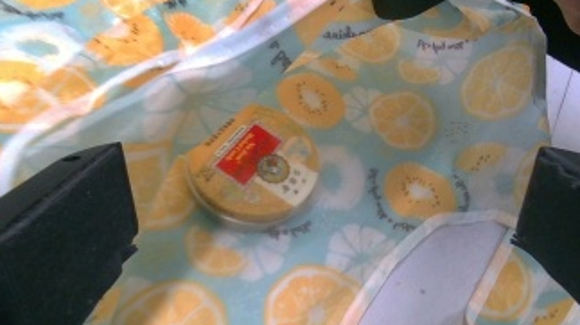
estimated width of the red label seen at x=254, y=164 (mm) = 16
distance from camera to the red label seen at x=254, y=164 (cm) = 20.3
